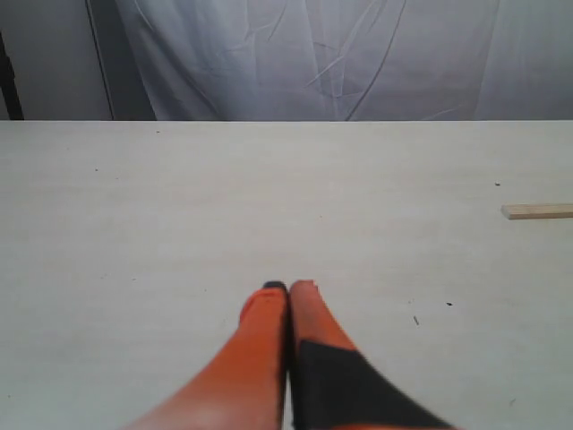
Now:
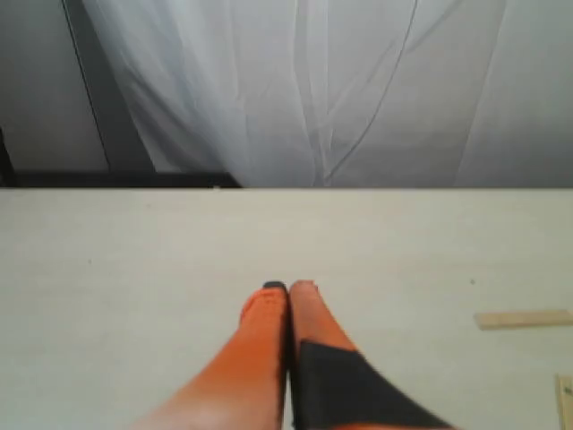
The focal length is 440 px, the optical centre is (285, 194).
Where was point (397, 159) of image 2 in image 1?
[411, 103]
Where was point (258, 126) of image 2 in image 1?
[267, 68]
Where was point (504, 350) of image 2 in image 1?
[536, 234]
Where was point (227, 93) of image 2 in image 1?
[237, 30]
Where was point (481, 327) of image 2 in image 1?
[509, 217]
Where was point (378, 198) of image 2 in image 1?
[392, 125]
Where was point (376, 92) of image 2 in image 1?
[389, 26]
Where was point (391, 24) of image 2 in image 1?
out of view
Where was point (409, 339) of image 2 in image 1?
[431, 225]
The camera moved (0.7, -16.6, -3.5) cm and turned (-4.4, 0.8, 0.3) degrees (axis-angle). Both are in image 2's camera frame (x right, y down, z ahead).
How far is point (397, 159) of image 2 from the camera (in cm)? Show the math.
Match in image 1: (411, 103)
Lens distortion: small
With the camera's turn undone = (411, 103) rotated by (4.4, -0.8, -0.3) degrees = (406, 67)
Disparity in y = 67 - 159 = -92 px
Pixels from centre = 67 - 194 = -127 px
Depth = (focal length * move down - pixels from centre * move ahead) / disparity = (440 * (-16.6) - (-127) * (-3.5)) / (-92) = (-7304 - 444.5) / (-92) = -7748.5 / (-92) = 84.2 cm
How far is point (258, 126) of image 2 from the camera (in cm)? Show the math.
Match in image 1: (267, 68)
Lens distortion: small
With the camera's turn undone = (267, 68) rotated by (4.4, -0.8, -0.3) degrees = (260, 31)
Disparity in y = 31 - 126 = -95 px
Pixels from centre = 31 - 194 = -163 px
Depth = (focal length * move down - pixels from centre * move ahead) / disparity = (440 * (-16.6) - (-163) * (-3.5)) / (-95) = (-7304 - 570.5) / (-95) = -7874.5 / (-95) = 82.9 cm
